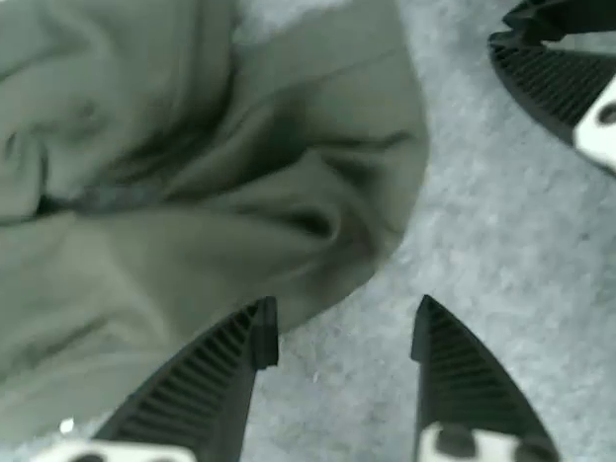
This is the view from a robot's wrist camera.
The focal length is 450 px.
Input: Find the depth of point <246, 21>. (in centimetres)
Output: 16.8
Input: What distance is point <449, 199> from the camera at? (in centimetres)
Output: 16.9
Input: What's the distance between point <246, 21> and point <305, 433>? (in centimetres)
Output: 16.7
